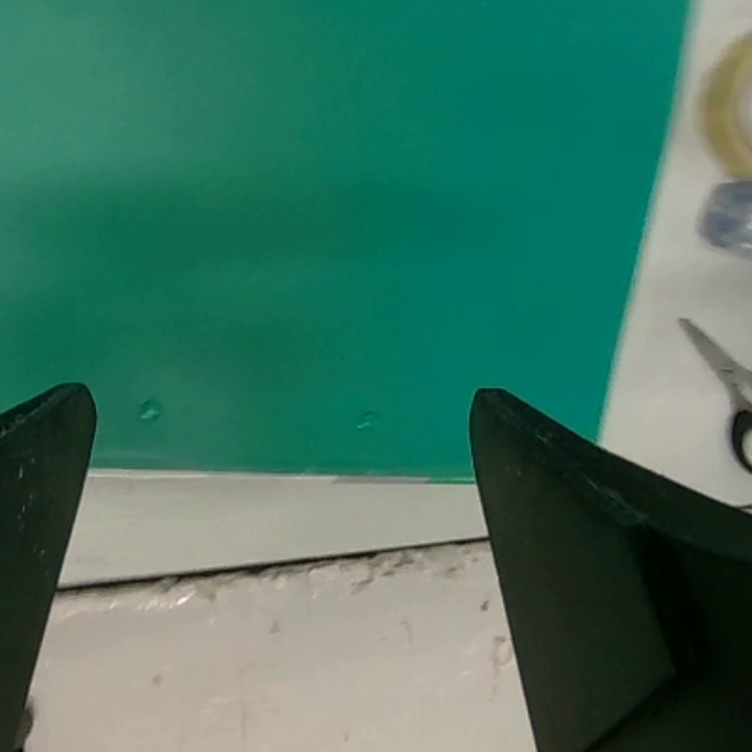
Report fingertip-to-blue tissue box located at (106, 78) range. not in this picture
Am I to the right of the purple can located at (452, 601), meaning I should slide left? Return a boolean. no purple can in view
